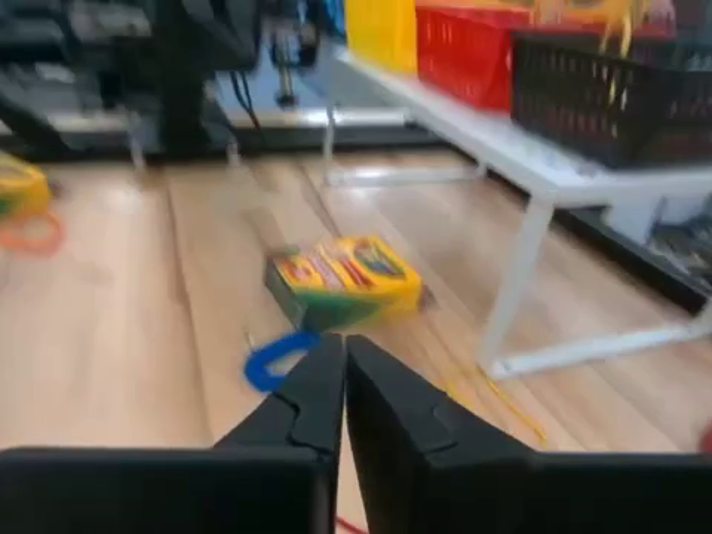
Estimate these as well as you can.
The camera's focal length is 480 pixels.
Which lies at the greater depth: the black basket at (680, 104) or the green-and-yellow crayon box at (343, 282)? green-and-yellow crayon box
